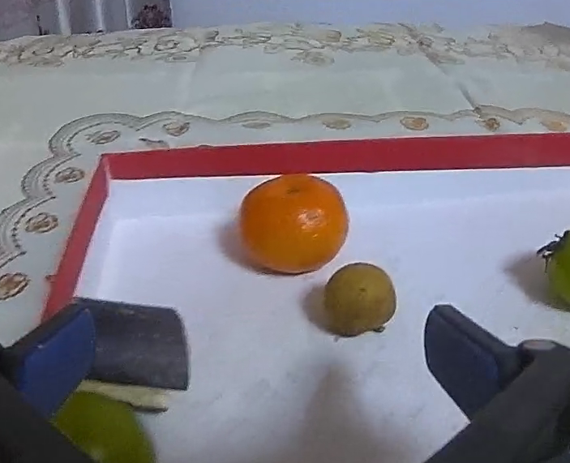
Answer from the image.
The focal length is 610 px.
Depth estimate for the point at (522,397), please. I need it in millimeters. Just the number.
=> 83
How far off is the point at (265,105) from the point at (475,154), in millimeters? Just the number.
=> 174
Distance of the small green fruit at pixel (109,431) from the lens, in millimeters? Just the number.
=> 152
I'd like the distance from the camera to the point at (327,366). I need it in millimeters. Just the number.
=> 216
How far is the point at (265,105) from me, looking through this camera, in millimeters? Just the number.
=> 423
